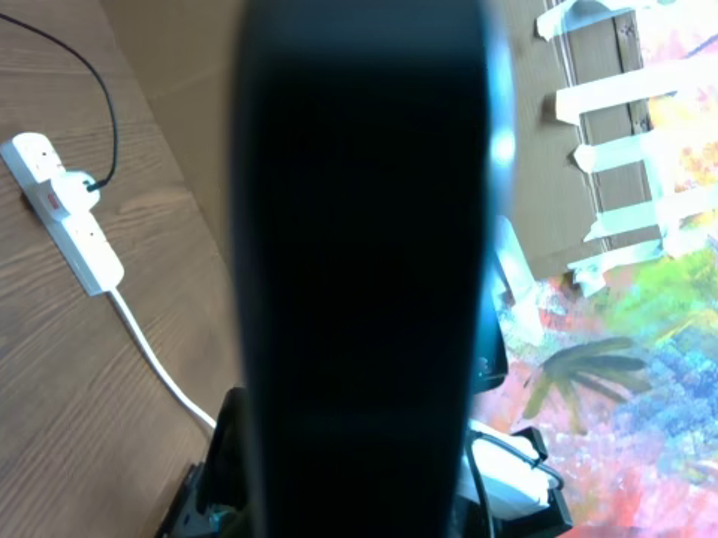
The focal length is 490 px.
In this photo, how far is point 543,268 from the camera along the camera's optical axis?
1.004 metres

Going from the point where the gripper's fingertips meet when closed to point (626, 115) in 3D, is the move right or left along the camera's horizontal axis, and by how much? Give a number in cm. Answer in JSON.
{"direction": "right", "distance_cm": 48.9}

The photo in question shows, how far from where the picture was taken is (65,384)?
21.01 inches

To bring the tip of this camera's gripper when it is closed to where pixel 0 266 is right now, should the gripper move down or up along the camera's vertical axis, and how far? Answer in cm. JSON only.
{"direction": "up", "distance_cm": 3.6}

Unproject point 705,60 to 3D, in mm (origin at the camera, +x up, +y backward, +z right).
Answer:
(365, -848, 605)

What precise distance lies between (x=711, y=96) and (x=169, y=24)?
0.988 meters

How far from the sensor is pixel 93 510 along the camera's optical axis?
20.41 inches

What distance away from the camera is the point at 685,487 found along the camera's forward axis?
3.945 ft

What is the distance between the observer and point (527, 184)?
36.99 inches

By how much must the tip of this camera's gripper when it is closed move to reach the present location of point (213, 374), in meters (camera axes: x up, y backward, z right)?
(-0.148, -0.742, -0.251)

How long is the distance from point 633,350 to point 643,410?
6.70 inches

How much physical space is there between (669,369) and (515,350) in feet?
1.143

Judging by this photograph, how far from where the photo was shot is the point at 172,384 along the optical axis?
2.332 feet

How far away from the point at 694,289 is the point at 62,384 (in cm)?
113.6

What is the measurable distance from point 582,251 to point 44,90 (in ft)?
3.166

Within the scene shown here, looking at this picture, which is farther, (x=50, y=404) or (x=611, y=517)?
(x=611, y=517)

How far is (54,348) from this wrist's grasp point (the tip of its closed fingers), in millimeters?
557

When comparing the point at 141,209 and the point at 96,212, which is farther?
the point at 141,209

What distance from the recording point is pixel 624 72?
0.859 m

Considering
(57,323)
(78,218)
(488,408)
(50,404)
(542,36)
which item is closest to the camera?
(50,404)

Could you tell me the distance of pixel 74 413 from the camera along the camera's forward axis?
53.5 centimetres

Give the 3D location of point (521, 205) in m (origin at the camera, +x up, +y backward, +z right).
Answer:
(0.125, -0.955, 0.318)

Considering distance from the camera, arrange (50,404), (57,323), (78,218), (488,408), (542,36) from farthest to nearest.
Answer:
(488,408) > (542,36) > (78,218) > (57,323) > (50,404)

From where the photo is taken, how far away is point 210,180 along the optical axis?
985mm

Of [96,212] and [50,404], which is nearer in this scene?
[50,404]

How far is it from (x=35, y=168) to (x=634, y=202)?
991mm

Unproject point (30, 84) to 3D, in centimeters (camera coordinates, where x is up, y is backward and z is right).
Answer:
(24.3, -62.9, -43.2)
